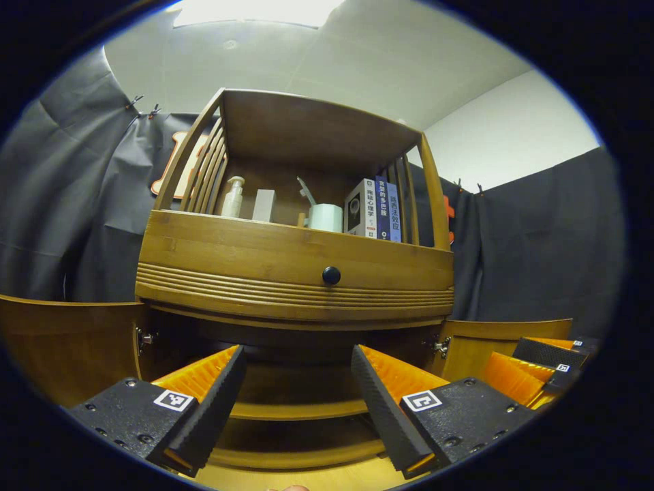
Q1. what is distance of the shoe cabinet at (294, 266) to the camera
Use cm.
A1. That's 27.5 centimetres.

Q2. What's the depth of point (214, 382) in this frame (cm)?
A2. I'd say 7.5 centimetres.

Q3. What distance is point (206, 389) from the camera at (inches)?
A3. It's about 2.6 inches away.

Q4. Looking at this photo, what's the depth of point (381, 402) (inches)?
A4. 2.8 inches from the camera.

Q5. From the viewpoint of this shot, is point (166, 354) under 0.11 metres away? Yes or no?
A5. No.

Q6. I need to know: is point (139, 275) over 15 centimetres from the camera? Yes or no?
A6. Yes.

